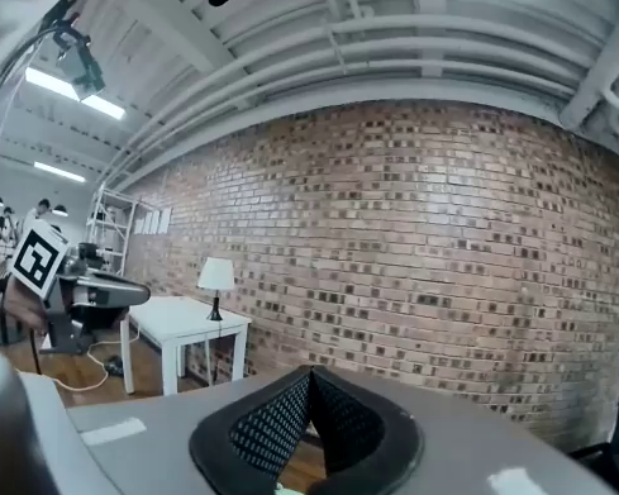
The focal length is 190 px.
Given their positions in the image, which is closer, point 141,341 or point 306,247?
point 306,247

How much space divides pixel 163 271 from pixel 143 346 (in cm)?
95.8

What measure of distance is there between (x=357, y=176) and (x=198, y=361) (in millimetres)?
1883

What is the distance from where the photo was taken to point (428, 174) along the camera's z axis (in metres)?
0.965

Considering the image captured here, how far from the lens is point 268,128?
5.028 feet

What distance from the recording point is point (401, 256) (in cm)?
93.7

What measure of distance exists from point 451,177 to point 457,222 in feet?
0.867

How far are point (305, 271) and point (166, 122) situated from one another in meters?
2.698

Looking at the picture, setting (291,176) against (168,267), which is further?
(168,267)

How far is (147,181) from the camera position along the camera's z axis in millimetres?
2450

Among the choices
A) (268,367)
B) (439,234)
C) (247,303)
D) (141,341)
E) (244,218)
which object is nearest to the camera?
(439,234)

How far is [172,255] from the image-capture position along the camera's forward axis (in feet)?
5.632

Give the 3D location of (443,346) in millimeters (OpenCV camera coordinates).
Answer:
(677, 477, 756)

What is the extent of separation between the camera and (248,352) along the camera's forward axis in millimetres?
1160

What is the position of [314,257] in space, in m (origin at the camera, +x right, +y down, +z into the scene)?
(0.030, 0.059, 1.121)

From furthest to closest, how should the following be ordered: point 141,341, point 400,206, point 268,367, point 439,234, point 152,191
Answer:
1. point 152,191
2. point 141,341
3. point 268,367
4. point 400,206
5. point 439,234

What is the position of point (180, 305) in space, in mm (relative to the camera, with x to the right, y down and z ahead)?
(-934, 397, 1179)

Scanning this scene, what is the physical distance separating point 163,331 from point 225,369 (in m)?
0.745

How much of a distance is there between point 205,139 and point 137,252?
1.760 m

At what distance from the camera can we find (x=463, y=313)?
0.755 m

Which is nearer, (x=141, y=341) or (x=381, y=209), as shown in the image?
(x=381, y=209)

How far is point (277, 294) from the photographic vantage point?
3.821 ft

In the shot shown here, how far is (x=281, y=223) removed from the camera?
1259 mm
